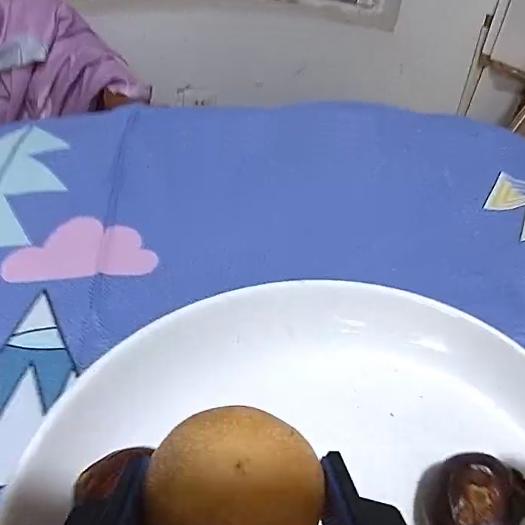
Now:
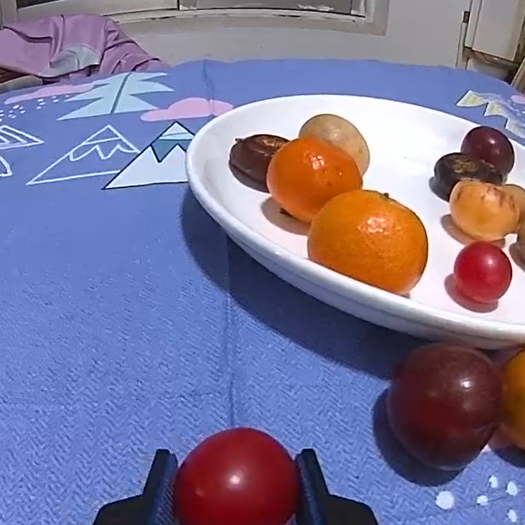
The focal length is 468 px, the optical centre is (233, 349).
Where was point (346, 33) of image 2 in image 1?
[348, 26]
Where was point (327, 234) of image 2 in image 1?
out of view
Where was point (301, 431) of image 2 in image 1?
out of view
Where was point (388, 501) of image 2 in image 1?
out of view
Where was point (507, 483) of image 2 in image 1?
out of view
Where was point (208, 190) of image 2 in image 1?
out of view
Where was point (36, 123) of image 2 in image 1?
out of view
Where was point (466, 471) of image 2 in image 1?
out of view
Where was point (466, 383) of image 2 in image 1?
out of view
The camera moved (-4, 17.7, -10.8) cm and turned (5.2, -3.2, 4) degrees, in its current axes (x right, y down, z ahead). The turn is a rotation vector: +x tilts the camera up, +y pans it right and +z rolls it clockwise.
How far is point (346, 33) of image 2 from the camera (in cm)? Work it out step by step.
In image 1: (348, 26)
Lens distortion: too large to triangulate
Depth ~ 112.4 cm
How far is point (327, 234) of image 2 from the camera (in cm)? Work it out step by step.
In image 1: out of view, so can't triangulate
Depth ~ 16.2 cm
